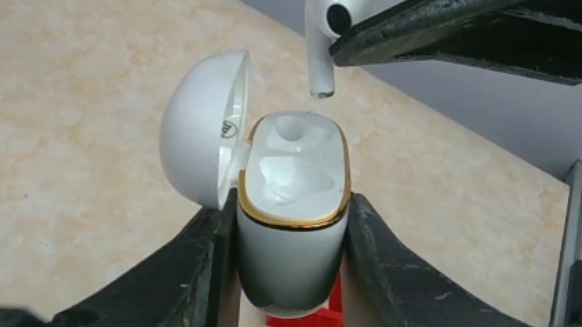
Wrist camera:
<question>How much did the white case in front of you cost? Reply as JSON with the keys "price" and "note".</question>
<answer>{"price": null, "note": "The photo doesn't show what the case cost, so I can't tell."}</answer>
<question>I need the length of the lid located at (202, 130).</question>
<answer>approximately 33 mm</answer>
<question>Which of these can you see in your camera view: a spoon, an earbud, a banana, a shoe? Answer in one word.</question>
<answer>Earbud</answer>
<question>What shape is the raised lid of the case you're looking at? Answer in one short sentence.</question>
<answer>It is a rounded dome shape.</answer>
